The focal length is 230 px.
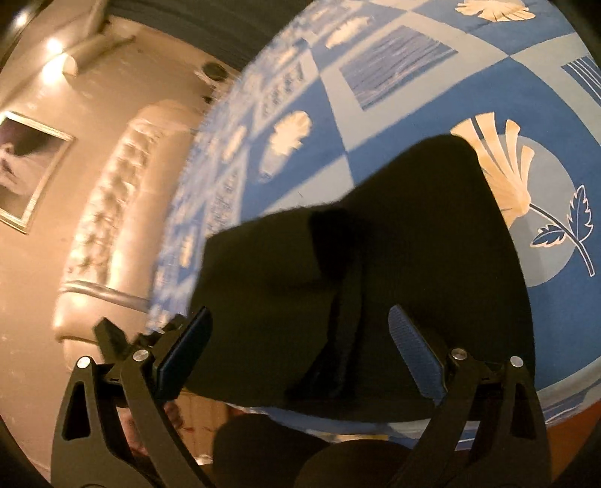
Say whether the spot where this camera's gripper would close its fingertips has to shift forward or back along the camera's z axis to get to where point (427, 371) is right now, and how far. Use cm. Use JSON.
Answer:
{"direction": "back", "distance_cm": 6.2}

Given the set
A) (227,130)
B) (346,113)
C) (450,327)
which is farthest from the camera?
(227,130)

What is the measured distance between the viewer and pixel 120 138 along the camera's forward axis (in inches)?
50.27

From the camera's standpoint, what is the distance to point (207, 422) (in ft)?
2.746

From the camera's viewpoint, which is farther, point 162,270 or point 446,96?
point 162,270

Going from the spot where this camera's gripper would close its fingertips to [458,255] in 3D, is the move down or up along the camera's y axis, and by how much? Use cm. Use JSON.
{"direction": "up", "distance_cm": 2.9}

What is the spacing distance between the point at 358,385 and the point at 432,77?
284 mm

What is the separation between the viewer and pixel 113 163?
107.4cm

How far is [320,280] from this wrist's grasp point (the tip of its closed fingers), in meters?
0.041

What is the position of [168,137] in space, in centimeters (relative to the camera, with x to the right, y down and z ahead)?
(-93.6, -74.1, 131.6)

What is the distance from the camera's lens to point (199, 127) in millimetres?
1483

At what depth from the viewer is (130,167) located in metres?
1.124

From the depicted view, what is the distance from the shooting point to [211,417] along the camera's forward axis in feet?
2.840

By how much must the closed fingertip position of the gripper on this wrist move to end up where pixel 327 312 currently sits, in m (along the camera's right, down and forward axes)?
(0.017, 0.012, 0.026)

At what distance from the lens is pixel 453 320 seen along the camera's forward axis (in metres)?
0.100

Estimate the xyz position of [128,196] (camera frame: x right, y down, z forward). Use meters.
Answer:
(-1.007, -0.266, 1.057)

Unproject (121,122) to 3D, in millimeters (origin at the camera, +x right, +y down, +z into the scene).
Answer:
(-1515, -1015, 1304)

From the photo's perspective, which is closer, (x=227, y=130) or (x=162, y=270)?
(x=227, y=130)

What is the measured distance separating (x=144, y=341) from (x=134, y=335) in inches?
35.47

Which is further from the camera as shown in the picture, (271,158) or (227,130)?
(227,130)

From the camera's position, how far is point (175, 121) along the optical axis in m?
1.379

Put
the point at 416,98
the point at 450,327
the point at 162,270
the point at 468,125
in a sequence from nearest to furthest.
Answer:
the point at 450,327 → the point at 468,125 → the point at 416,98 → the point at 162,270

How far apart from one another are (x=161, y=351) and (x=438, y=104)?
10.34 inches

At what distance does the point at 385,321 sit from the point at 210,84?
282.4 cm

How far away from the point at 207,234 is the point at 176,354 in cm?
48.5

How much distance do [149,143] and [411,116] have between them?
5.484 ft

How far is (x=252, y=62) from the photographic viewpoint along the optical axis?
1.110 meters
